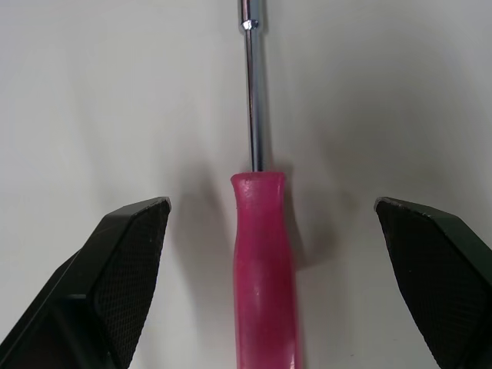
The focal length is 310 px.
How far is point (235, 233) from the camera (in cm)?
10.5
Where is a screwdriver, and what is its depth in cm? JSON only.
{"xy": [265, 307], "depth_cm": 9.4}
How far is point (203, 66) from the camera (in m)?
0.114
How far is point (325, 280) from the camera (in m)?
0.101
